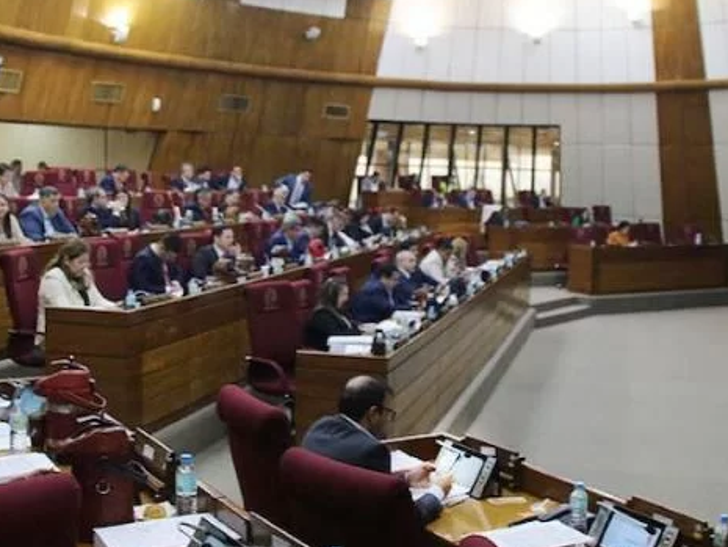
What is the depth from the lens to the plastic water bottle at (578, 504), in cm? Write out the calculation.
Edge pixels: (578, 482), (580, 531)
Real size across the view ≈ 16.7 cm
Apparent size = √((580 − 578)² + (531 − 482)²) = 49 px
Focal length ≈ 940 px
Distance = focal length × real size ÷ apparent size = 940 × 16.7 ÷ 49 = 320.4 cm
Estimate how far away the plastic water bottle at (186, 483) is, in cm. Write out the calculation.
Edge pixels: (185, 452), (187, 514)
Real size across the view ≈ 19.1 cm
Apparent size = √((187 − 185)² + (514 − 452)²) = 62 px
Distance = focal length × real size ÷ apparent size = 940 × 19.1 ÷ 62 = 289.6 cm
